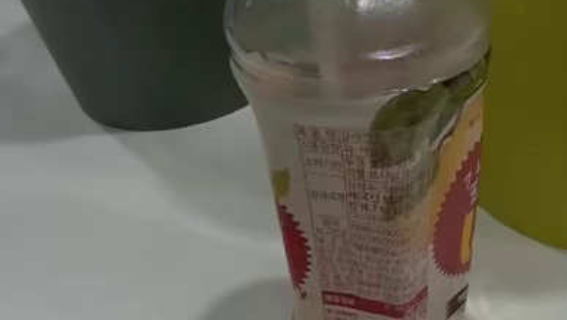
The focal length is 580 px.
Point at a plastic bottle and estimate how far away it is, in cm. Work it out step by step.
Location: (365, 150)
Edges: (232, 65), (487, 65)
Apparent span = 487 − 232 = 255 px
Real span ≈ 6.1 cm
Distance from the camera = focal length × real span / apparent span = 580 × 6.1 / 255 = 13.9 cm
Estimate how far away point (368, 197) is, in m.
0.143
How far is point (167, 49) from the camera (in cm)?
34.1
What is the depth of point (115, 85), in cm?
35.8
